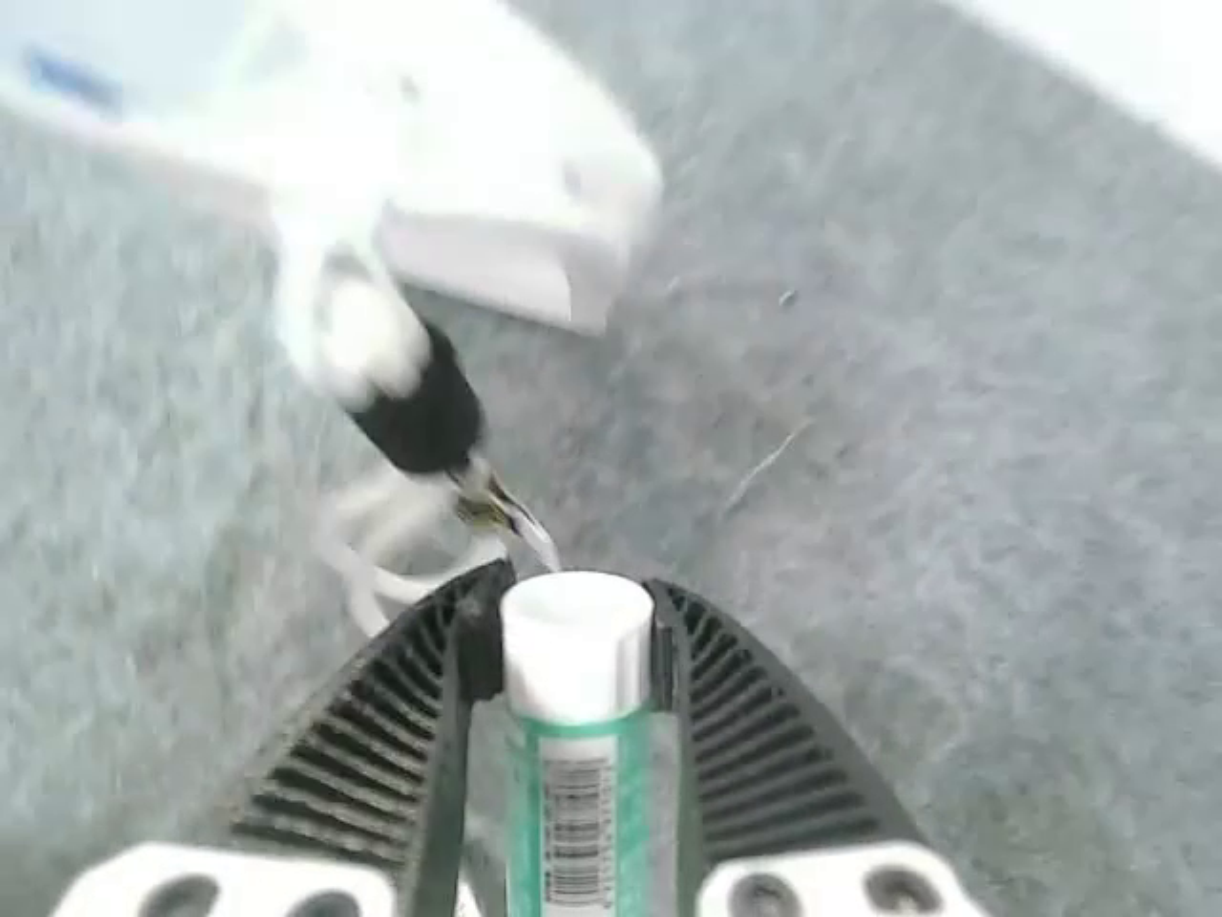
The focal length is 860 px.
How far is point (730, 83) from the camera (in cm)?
35.9
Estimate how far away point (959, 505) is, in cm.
29.0
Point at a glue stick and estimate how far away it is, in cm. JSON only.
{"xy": [575, 621], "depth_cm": 11.7}
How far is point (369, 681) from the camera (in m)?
0.105
